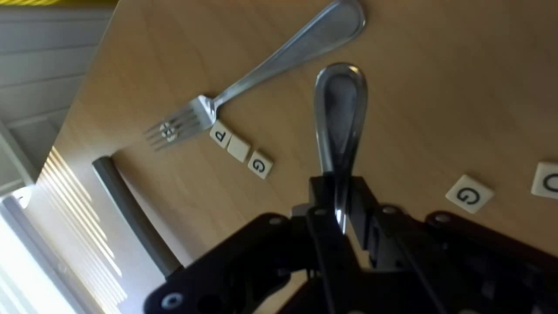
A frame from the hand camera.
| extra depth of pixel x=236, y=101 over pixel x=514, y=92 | 10 centimetres |
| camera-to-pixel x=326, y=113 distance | 16 centimetres |
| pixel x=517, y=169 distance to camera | 18 centimetres |
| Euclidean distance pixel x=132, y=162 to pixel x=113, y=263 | 23 centimetres |
